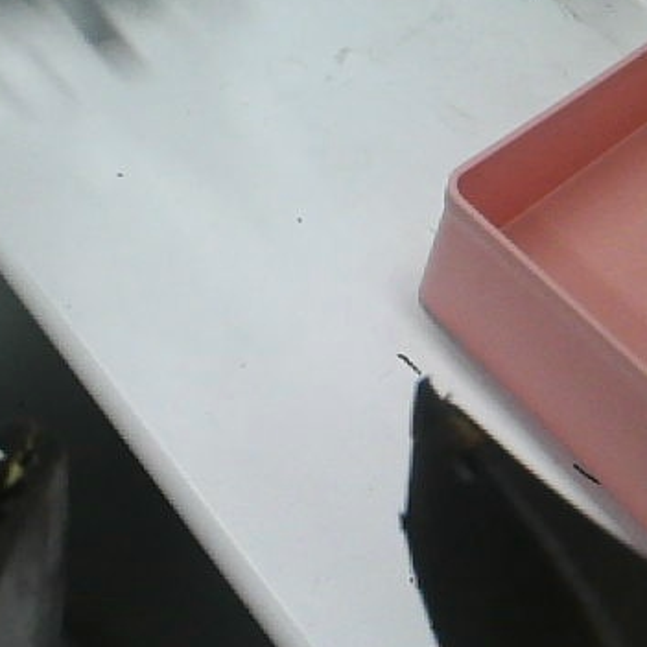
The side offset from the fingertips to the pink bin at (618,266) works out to 8.5 in right.
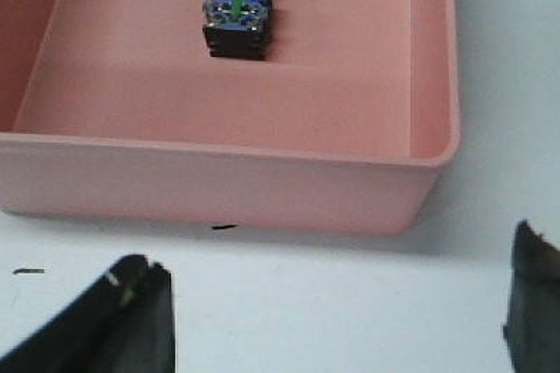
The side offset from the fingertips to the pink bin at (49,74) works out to 6.3 in left.
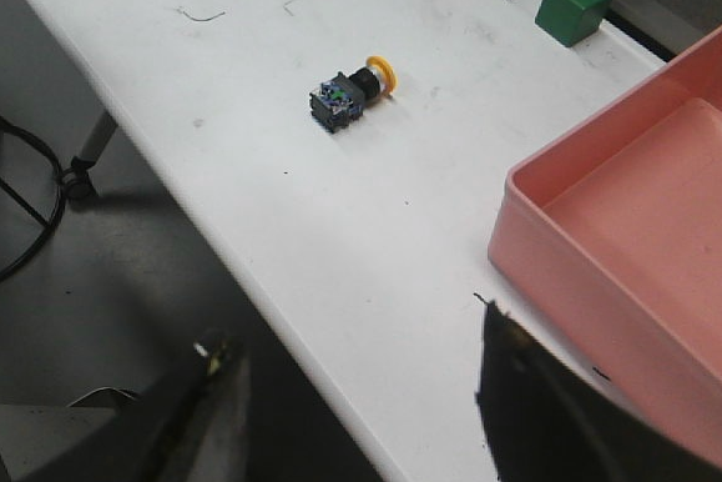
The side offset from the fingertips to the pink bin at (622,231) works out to 8.5 in right.
